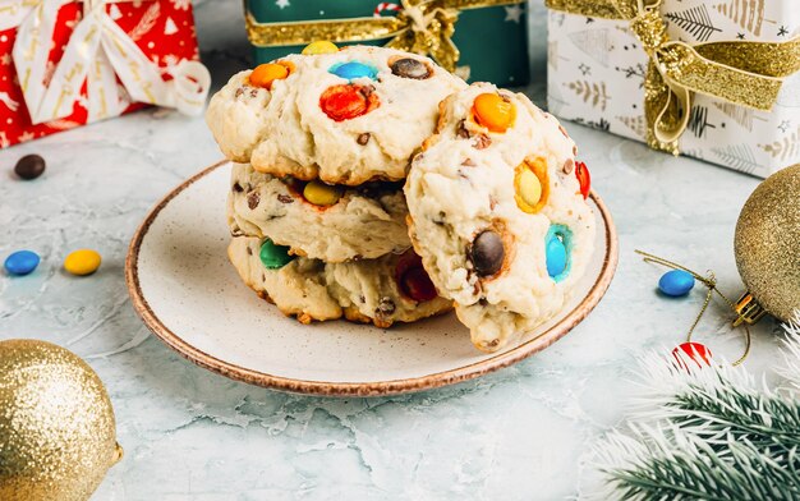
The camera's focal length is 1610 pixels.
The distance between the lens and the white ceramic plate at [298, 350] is 0.484 m.
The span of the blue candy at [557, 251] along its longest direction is 0.016 m.
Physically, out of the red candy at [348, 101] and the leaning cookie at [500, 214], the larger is the leaning cookie.
